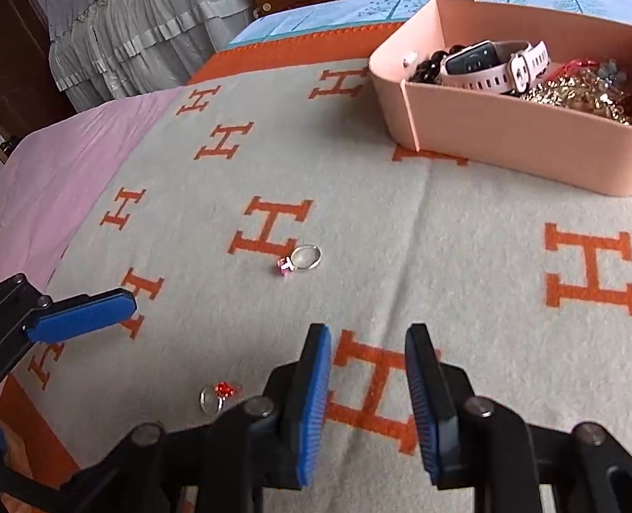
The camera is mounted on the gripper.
Query: Let me know the depth of the pink box at pixel 520,133.
Result: Roughly 15.3cm.
Query: Is the gap between the camera and the spot at pixel 196,230 smaller than 10cm? Yes or no?
Result: No.
Query: How far is the pink sheet at pixel 57,183 from where the picture was taken?
Result: Roughly 77.4cm.
Query: farther from camera: the spot at pixel 489,300 or the spot at pixel 289,79?
Result: The spot at pixel 289,79.
Query: Hey, which is nearer the camera, the spot at pixel 379,424 or the spot at pixel 242,2?
Result: The spot at pixel 379,424.
Query: camera to the spot at pixel 528,308 distance pls
Result: Roughly 13.7cm.
